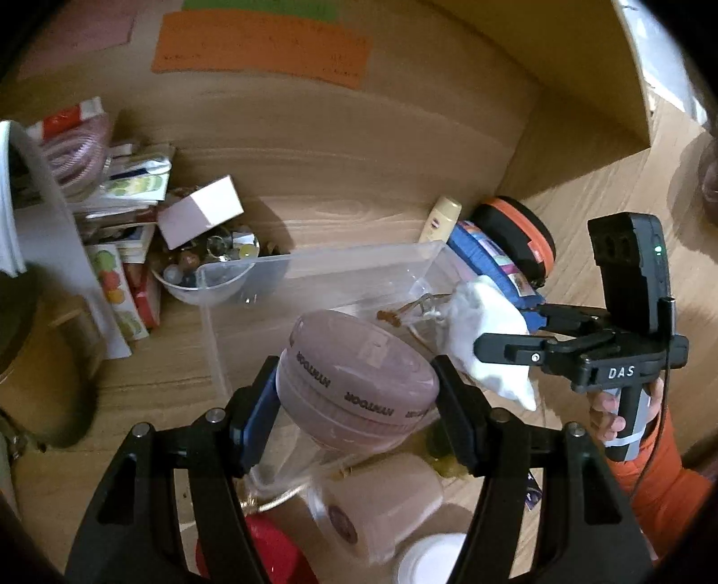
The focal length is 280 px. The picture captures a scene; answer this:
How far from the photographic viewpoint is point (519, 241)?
0.353 meters

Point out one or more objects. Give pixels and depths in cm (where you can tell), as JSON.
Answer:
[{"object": "beige case", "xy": [377, 503], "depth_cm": 11.1}, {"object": "pink round case", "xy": [359, 378], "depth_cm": 7.8}, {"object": "red pouch", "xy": [269, 553]}, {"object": "clear plastic bin", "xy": [323, 279]}]

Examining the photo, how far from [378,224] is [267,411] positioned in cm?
33.7

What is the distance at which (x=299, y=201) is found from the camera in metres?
0.308

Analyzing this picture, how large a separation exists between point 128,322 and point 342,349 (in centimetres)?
20.5

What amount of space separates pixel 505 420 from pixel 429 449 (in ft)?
0.523

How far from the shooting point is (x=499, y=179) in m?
0.429

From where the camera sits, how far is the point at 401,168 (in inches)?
13.24

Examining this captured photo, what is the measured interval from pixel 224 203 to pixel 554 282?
46.7cm

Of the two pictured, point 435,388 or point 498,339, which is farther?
point 498,339

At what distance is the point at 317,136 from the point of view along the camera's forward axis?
26.0cm

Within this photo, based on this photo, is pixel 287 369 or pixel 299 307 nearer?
pixel 287 369

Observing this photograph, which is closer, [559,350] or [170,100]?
[559,350]

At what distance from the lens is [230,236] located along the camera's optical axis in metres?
0.239

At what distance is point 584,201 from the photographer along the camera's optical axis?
300mm

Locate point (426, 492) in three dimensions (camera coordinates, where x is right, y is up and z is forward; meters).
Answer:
(0.040, -0.120, 0.128)

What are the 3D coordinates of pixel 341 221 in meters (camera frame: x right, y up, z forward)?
(-0.023, 0.089, 0.355)

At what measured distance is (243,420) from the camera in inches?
2.82
